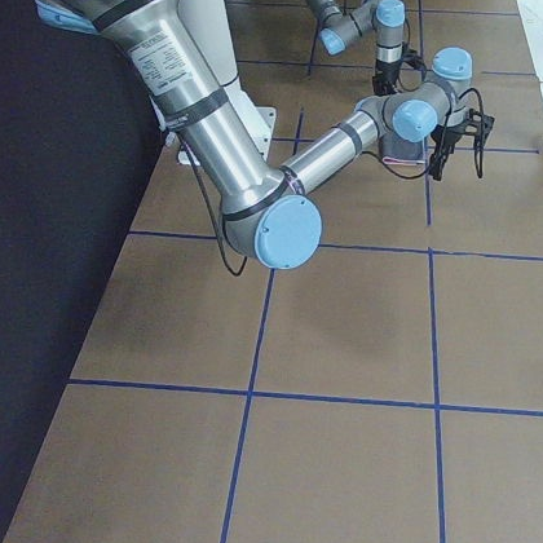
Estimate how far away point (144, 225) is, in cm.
128.6
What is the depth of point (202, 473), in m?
0.93
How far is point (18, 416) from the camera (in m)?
1.03
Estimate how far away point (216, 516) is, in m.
0.89
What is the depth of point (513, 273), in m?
1.20
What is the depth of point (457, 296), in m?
1.16
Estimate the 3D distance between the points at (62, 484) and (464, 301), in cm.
93.0
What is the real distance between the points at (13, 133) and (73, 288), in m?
0.43
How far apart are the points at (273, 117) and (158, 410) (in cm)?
94.9
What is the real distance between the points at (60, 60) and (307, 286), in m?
0.74
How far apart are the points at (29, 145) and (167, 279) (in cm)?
41.0
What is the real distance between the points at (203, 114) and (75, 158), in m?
0.67
